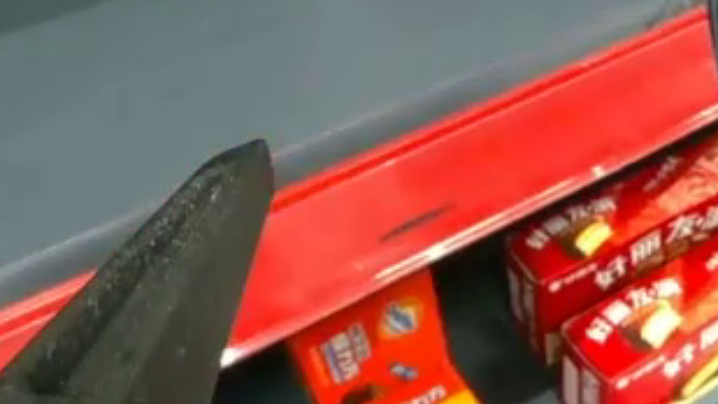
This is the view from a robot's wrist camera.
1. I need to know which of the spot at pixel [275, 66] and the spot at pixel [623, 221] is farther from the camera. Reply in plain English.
Out of the spot at pixel [275, 66] and the spot at pixel [623, 221], the one further from the camera is the spot at pixel [623, 221].
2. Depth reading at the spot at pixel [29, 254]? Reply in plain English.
The spot at pixel [29, 254] lies at roughly 9.2 in from the camera.
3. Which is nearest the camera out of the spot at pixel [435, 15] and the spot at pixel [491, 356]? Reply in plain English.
Depth-wise, of the spot at pixel [435, 15] and the spot at pixel [491, 356], the nearer is the spot at pixel [435, 15].
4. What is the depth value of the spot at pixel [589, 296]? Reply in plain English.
The picture puts the spot at pixel [589, 296] at a depth of 23.2 in.
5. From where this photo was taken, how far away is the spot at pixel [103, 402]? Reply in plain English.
The spot at pixel [103, 402] is at a depth of 3.3 in.
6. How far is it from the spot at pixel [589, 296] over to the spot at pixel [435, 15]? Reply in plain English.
The distance from the spot at pixel [589, 296] to the spot at pixel [435, 15] is 15.0 in.
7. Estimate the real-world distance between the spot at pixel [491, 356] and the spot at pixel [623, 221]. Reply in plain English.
From the spot at pixel [491, 356] to the spot at pixel [623, 221] it is 6.4 in.
